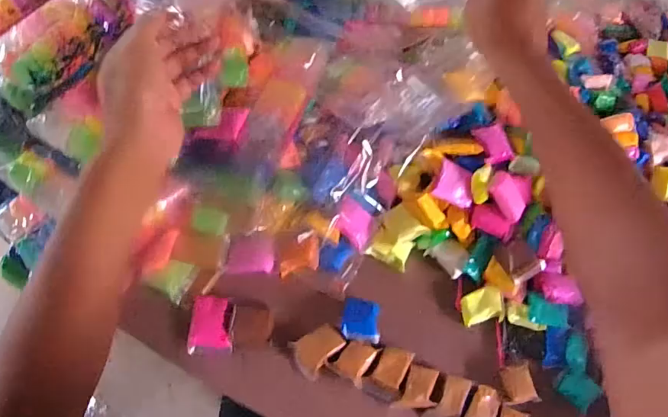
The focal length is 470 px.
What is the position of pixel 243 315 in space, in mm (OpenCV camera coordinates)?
(-112, 134, 567)

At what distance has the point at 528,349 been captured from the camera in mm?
569

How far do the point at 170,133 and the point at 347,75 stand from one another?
40.0 centimetres

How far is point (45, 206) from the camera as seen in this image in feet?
1.672

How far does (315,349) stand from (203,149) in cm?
28.3

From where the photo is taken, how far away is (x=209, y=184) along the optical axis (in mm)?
575

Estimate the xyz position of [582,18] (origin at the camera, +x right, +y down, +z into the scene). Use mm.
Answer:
(518, -390, 815)

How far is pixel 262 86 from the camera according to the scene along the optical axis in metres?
0.622

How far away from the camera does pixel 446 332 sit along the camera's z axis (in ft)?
1.925

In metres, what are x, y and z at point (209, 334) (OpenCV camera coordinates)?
(-0.152, 0.155, 0.548)

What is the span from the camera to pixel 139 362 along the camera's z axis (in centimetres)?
110.5

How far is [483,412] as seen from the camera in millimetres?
518

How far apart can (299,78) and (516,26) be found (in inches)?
13.09

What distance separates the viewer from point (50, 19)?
0.467 m

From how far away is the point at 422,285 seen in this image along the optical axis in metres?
0.616
